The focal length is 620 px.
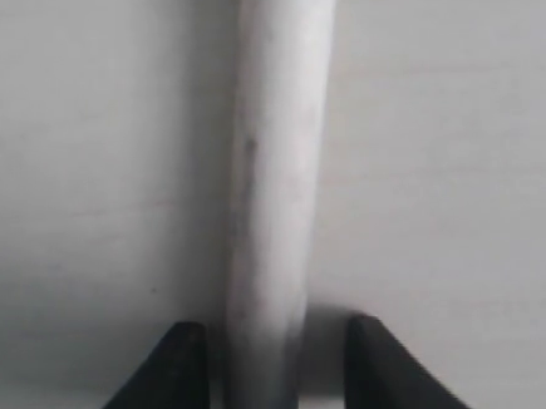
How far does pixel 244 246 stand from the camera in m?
0.102

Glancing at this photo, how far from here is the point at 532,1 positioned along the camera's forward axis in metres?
0.103

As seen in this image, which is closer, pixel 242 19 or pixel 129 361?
pixel 242 19

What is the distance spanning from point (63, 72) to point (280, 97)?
0.040 m

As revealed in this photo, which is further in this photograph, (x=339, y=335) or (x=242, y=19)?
(x=339, y=335)

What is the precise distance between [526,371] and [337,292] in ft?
0.145

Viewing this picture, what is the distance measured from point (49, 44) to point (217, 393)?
0.075 m

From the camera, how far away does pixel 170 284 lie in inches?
4.77

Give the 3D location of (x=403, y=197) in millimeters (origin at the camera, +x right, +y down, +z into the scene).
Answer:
(24, -1, 115)

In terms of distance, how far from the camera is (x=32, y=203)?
114 mm

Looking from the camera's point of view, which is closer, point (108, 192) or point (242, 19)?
point (242, 19)

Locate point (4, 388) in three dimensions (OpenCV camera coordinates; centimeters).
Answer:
(-5.6, 3.8, 12.9)

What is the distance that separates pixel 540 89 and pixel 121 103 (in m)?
0.073

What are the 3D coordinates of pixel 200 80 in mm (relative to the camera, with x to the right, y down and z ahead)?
(-13, -21, 107)

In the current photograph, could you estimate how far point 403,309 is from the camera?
0.407ft

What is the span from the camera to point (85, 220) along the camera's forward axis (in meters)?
0.116

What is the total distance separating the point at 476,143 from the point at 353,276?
3.4 centimetres

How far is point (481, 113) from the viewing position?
0.110m

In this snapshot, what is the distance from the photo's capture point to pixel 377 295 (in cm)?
12.3

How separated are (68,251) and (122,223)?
12 millimetres

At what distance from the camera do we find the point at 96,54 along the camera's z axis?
105 mm
